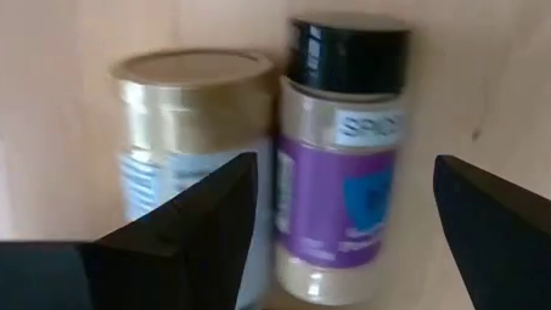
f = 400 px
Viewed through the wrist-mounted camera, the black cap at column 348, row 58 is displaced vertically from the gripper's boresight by 25 mm up.
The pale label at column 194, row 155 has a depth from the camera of 131 mm.
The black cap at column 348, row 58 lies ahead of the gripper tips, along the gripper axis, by 29 mm.
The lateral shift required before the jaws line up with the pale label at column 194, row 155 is 46 mm left.
